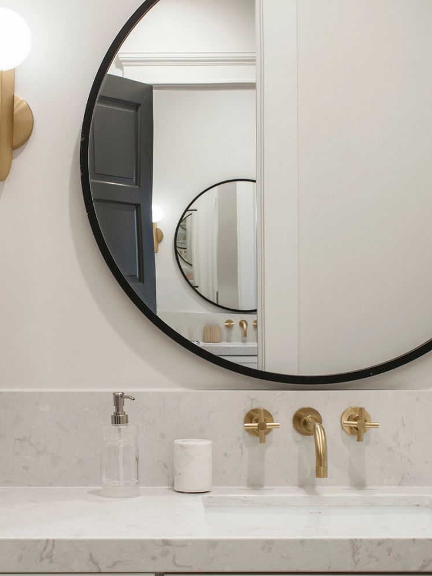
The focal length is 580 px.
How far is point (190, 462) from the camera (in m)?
1.120
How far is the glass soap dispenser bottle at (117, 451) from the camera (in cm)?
112.6
